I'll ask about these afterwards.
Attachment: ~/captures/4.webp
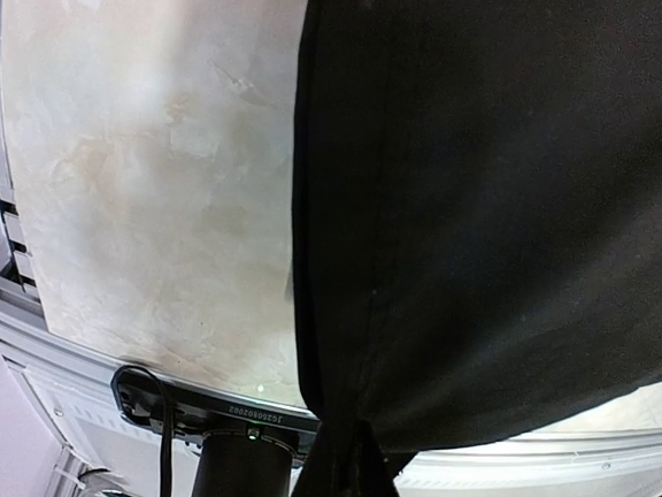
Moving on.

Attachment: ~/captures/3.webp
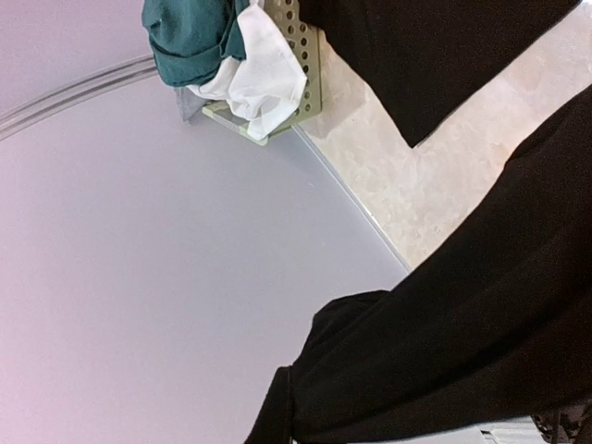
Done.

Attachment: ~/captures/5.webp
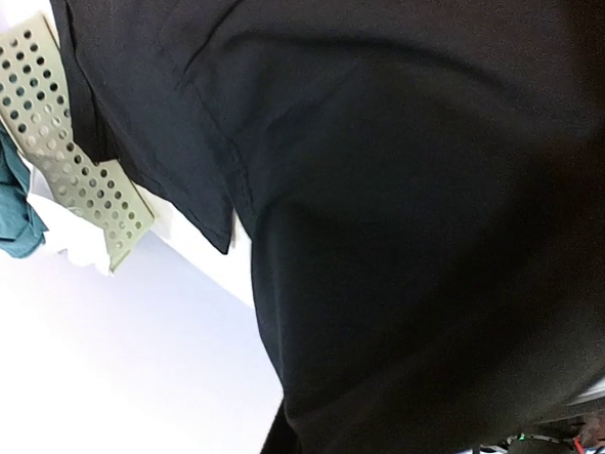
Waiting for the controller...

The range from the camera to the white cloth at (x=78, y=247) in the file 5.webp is 292 mm.
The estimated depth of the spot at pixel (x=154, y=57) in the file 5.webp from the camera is 181 mm.
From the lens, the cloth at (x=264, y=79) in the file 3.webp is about 252 mm away.
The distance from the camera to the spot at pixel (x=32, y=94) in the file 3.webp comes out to 377 mm.
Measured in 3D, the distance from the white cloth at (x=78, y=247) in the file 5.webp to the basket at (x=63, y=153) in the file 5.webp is 92 mm.
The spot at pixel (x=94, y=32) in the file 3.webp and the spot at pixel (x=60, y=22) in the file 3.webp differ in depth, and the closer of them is the spot at pixel (x=60, y=22) in the file 3.webp.
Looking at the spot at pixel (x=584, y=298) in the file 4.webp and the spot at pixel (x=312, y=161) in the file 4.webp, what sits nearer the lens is the spot at pixel (x=312, y=161) in the file 4.webp.
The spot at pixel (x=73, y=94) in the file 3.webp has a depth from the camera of 422 mm.
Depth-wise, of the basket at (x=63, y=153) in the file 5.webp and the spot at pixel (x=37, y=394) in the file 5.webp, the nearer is the basket at (x=63, y=153) in the file 5.webp.
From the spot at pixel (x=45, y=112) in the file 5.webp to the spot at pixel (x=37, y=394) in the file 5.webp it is 368 mm.
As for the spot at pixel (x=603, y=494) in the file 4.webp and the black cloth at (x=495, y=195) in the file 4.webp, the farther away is the spot at pixel (x=603, y=494) in the file 4.webp.
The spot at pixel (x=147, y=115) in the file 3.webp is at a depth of 452 mm.
